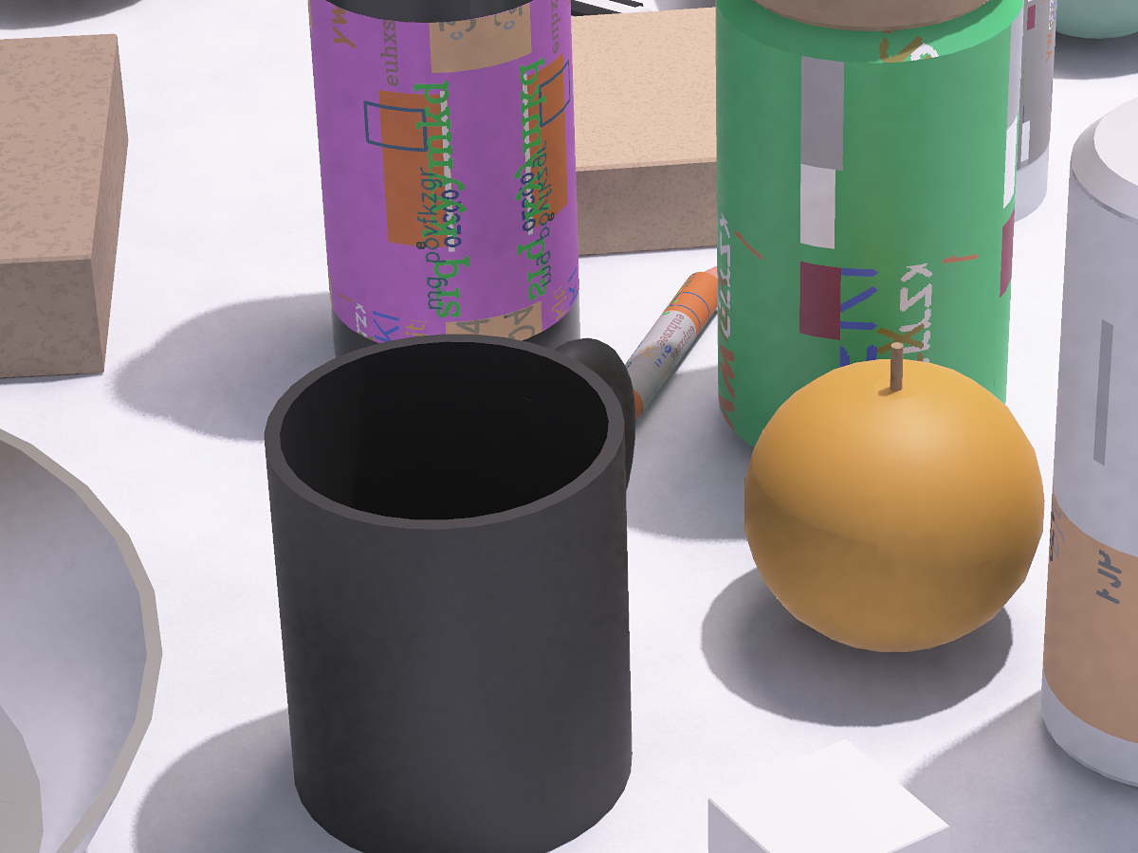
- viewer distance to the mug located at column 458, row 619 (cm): 66.1
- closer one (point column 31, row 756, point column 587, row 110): point column 31, row 756
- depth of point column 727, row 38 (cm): 76.0
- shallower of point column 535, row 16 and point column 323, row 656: point column 323, row 656
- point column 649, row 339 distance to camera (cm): 83.9
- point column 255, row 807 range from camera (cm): 71.2
